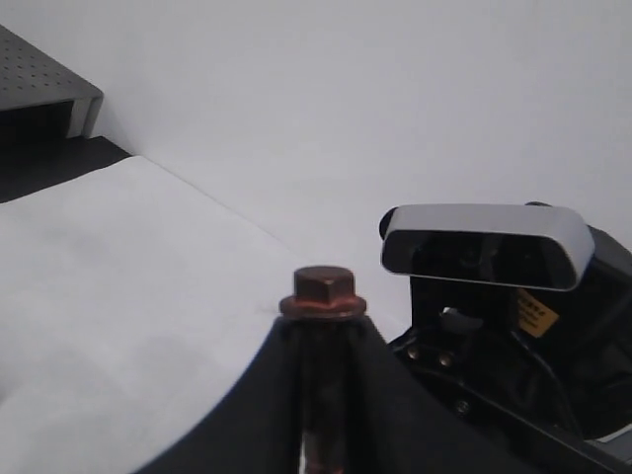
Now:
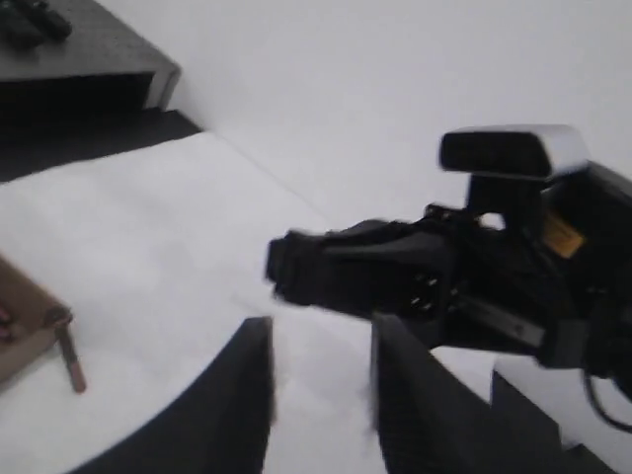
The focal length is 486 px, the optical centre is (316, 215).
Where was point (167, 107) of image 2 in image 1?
[91, 133]
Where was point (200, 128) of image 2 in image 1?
[128, 153]
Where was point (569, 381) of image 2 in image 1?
hidden
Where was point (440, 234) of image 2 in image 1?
moved
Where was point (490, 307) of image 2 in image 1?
moved
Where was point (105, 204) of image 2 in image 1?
[31, 244]
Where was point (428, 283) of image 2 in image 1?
moved
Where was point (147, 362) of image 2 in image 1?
[90, 403]
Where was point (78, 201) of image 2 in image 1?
[2, 244]
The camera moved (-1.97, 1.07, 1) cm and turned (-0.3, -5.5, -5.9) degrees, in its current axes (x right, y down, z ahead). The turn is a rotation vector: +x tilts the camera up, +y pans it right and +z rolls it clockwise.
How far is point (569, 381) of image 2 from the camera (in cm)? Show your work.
In image 1: hidden, so can't triangulate
Depth ≈ 72.6 cm
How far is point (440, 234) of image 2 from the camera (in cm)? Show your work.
In image 1: it moved, so can't triangulate
Depth ≈ 25.9 cm
